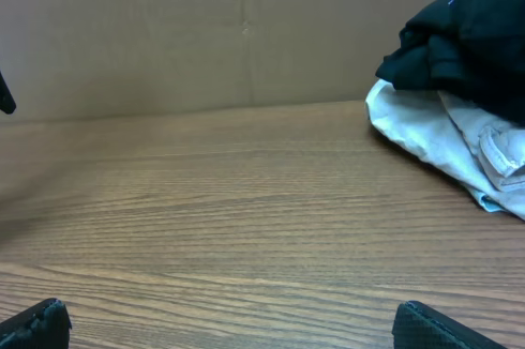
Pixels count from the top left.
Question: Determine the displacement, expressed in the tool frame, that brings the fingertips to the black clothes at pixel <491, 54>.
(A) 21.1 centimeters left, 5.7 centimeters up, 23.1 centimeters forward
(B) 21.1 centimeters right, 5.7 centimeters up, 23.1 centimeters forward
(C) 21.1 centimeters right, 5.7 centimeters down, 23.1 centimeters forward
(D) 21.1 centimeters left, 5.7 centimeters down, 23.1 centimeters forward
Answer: (B)

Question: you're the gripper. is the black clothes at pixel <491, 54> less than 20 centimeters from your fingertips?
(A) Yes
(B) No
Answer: (B)

